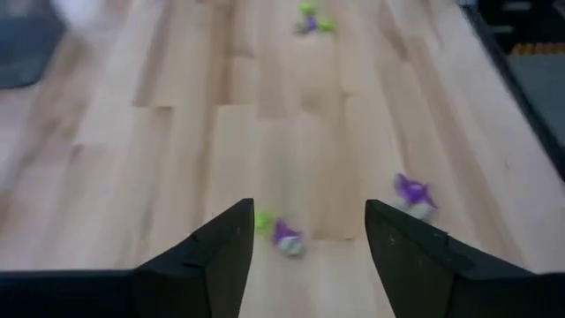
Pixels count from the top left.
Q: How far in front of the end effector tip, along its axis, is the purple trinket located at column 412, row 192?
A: It's 0.123 m.
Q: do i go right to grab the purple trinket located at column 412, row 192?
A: Yep
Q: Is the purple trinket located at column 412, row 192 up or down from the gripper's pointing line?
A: Shift down.
